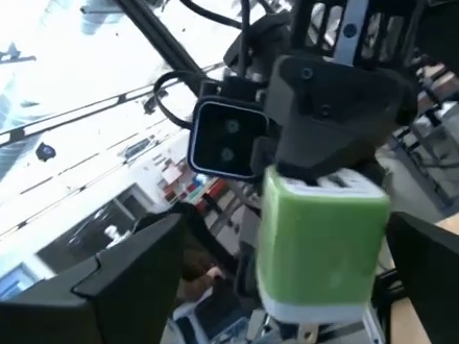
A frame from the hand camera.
Query: Sideways distance, fingertips to the block seen at 323,244? Round it.
Result: 0.01 meters to the right
